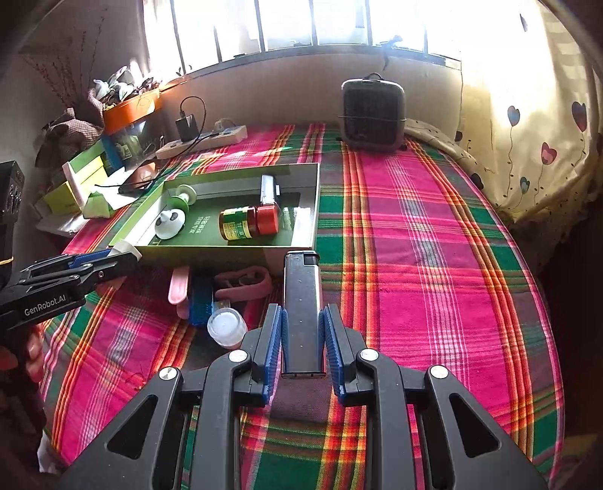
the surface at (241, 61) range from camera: 0.46 m
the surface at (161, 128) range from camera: 0.61 m
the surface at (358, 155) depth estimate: 0.37 m
